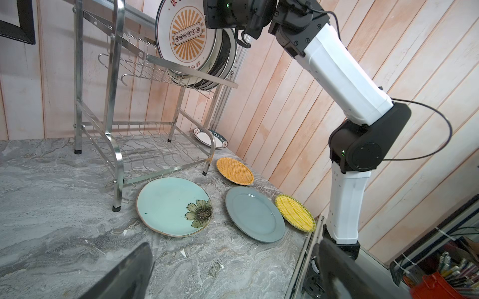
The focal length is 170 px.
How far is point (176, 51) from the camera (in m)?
0.415
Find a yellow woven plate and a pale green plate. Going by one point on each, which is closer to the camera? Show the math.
Yellow woven plate: at (232, 168), depth ≈ 74.7 cm
Pale green plate: at (165, 196), depth ≈ 46.4 cm
Comparison: 46.4 < 74.7
Closer: pale green plate
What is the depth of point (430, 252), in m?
0.561
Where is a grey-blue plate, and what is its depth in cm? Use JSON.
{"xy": [255, 214], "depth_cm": 57.9}
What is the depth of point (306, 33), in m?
0.254
